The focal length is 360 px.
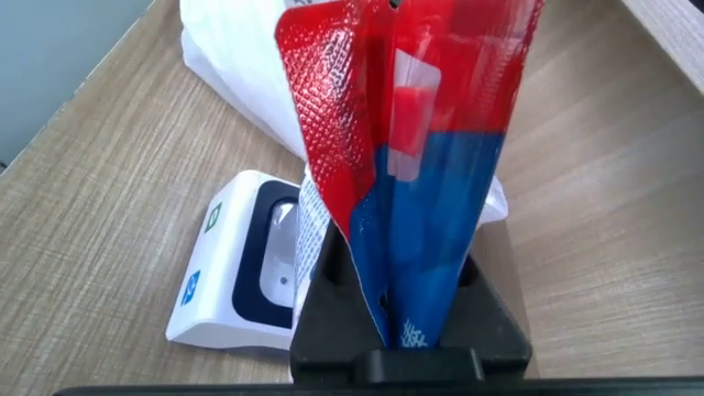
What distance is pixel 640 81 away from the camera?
431 millimetres

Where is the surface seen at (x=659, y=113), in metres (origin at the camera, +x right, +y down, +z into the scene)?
(0.342, -0.092, 0.399)

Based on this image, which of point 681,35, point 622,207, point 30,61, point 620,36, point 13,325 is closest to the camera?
point 13,325

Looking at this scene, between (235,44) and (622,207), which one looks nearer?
(235,44)

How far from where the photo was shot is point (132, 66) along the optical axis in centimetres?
26.1

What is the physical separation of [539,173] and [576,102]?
110mm

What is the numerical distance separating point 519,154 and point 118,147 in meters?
0.50

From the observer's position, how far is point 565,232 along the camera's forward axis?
429 millimetres

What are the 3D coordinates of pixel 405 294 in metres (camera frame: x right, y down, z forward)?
(0.010, 0.018, 0.067)

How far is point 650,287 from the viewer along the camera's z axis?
0.34 meters

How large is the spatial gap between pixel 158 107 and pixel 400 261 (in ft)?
0.84

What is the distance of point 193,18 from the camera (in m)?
0.27

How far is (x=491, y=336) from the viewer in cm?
6.7

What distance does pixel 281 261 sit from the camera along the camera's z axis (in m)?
0.19

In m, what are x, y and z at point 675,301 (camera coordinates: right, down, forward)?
(0.289, 0.095, 0.321)

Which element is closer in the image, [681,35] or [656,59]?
[681,35]

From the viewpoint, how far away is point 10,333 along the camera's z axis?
161 mm

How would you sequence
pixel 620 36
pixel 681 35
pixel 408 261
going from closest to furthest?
pixel 408 261 → pixel 681 35 → pixel 620 36

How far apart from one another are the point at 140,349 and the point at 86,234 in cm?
6.9

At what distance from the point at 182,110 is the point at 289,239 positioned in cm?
14.5

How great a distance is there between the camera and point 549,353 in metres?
0.38

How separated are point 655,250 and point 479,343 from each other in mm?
393

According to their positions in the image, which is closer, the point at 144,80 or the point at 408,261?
the point at 408,261
